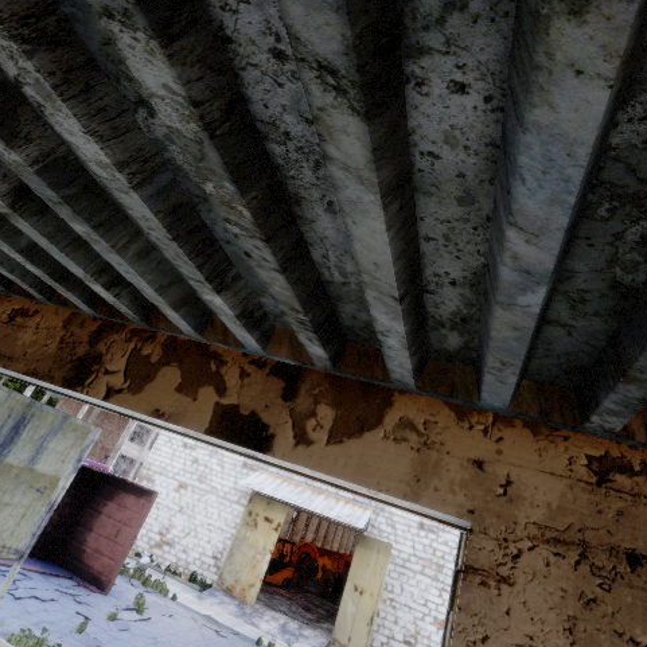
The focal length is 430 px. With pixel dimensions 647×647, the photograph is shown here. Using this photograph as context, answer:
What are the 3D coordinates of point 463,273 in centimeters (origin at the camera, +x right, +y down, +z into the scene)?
(58, -21, 173)

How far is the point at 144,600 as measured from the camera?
14.2 metres

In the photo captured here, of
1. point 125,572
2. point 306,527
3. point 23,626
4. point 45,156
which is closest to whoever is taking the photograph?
point 45,156

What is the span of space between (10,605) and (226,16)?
46.9 ft

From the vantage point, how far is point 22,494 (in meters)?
5.88

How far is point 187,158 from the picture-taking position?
4.71 ft

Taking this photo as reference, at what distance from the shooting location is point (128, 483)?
15.9m

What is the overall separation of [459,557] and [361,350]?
4.24ft

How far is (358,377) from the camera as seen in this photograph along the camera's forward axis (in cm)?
277

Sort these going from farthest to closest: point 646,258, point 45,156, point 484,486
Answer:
1. point 484,486
2. point 45,156
3. point 646,258

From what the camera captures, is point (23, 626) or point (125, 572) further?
point (125, 572)

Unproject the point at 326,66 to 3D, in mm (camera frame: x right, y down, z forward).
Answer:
(8, -601, 964)

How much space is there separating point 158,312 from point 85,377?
73cm

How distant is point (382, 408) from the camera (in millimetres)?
2690

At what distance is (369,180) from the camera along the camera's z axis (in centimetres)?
123

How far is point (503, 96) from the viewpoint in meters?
1.04

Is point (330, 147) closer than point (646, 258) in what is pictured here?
Yes

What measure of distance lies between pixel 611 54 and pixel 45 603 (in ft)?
51.2

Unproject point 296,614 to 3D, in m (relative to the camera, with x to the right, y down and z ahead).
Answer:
(-1.12, 12.74, 20.04)

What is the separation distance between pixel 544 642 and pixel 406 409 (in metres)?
1.22

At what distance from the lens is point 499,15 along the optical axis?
89 centimetres

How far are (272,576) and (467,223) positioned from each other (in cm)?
2812

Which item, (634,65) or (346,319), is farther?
(346,319)
